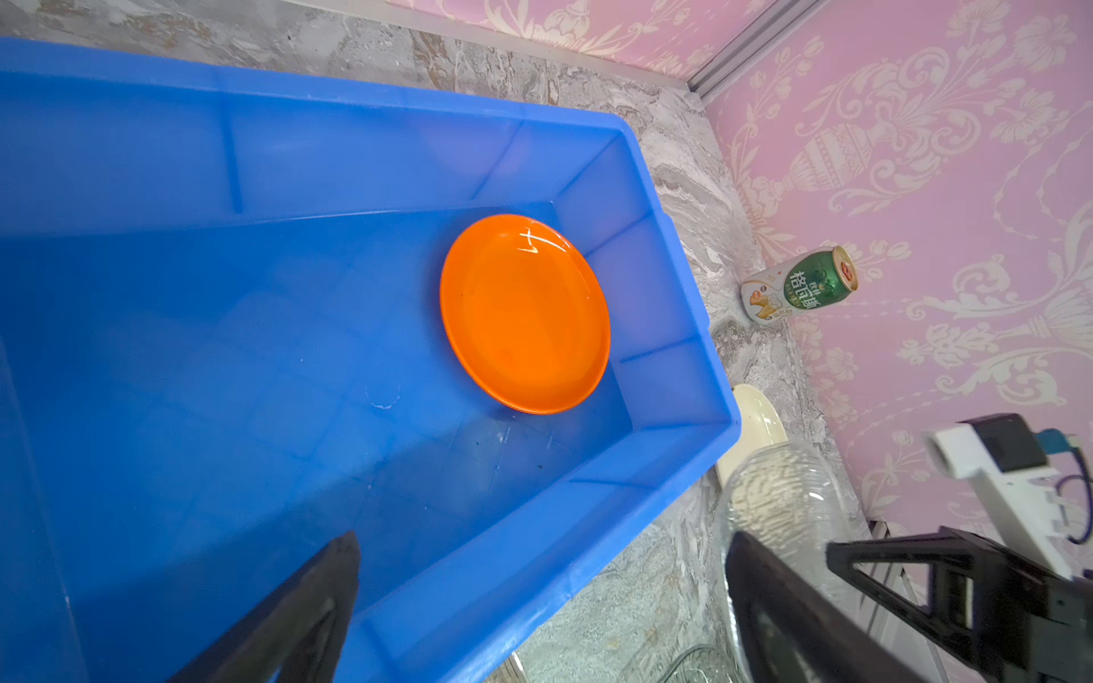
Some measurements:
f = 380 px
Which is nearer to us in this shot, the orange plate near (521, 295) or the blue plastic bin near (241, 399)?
The blue plastic bin
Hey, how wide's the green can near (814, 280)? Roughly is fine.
6 cm
